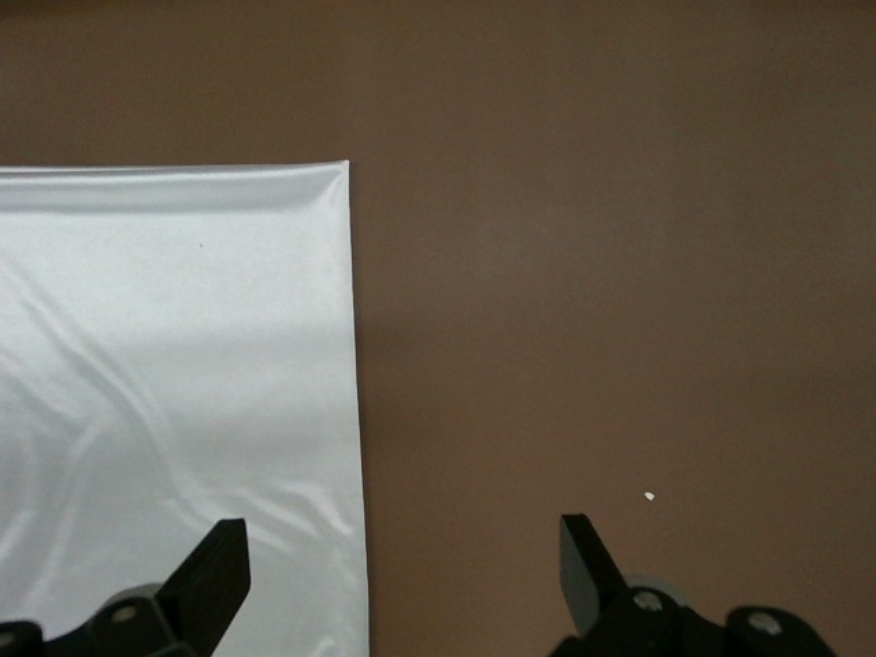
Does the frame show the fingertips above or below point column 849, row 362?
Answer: below
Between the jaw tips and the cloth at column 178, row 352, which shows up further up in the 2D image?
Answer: the cloth at column 178, row 352
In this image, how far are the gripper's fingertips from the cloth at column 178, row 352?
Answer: around 44.9 cm
